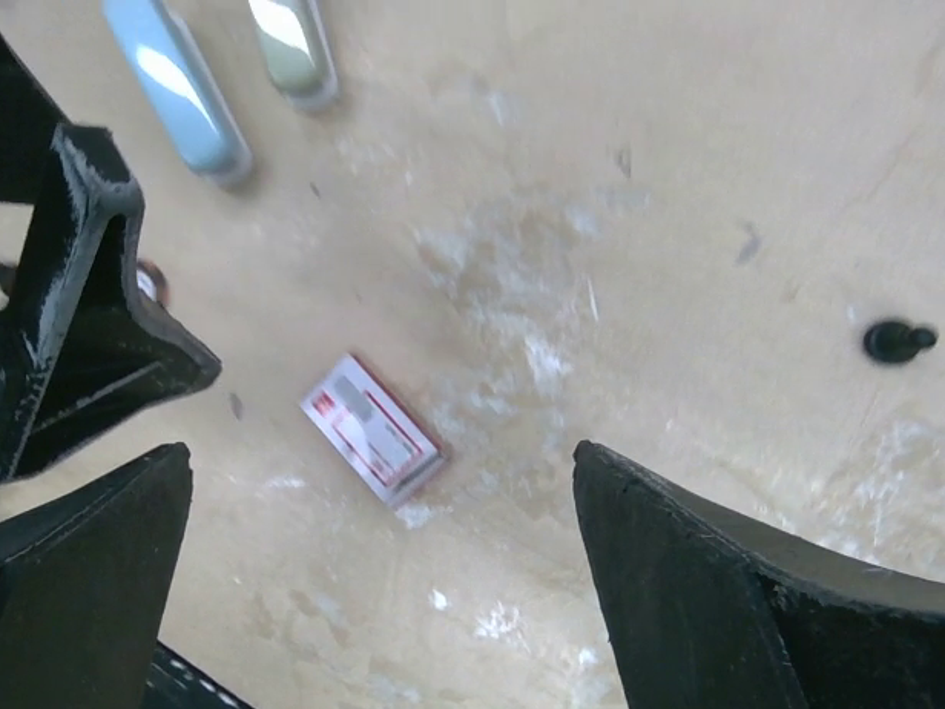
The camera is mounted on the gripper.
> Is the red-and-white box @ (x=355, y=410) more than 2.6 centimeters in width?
Yes.
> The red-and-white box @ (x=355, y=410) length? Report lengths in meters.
0.074 meters.
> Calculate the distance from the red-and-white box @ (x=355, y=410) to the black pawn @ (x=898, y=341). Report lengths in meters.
0.247 meters.
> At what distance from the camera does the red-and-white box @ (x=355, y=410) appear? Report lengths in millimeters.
340 millimeters.
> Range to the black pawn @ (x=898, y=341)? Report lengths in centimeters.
28.7 centimeters.
